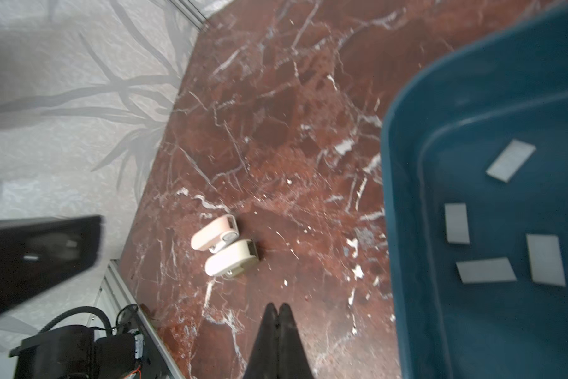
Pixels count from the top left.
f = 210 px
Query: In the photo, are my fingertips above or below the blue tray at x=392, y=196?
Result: below
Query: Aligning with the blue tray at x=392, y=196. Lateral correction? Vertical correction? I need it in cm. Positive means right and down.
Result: 7.7, -2.3
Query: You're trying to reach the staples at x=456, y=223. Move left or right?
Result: right
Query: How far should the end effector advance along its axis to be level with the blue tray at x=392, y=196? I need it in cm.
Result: 5.7
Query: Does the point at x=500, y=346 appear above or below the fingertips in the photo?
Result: below
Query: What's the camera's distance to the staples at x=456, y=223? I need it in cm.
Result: 15.8
